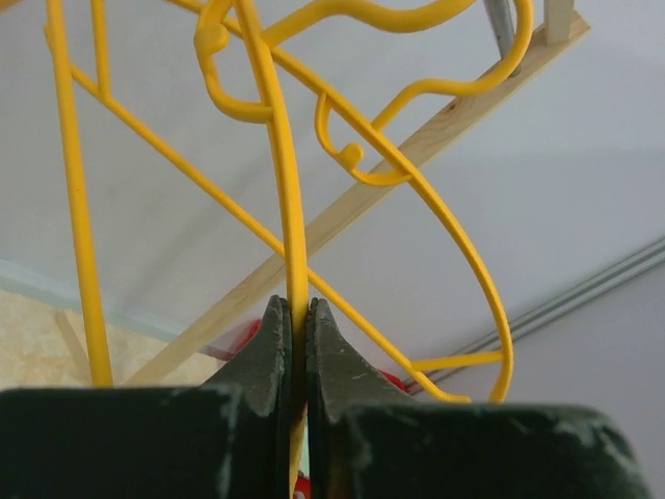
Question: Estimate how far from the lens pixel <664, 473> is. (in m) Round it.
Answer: The depth is 0.71 metres.

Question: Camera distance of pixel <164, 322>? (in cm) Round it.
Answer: Depth: 68 centimetres.

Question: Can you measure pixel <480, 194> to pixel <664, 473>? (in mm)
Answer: The distance is about 513 millimetres.

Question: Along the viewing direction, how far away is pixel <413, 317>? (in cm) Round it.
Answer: About 84 centimetres from the camera.

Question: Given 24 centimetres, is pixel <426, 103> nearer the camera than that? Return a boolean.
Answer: False

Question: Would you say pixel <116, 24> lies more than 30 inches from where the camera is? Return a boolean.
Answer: False

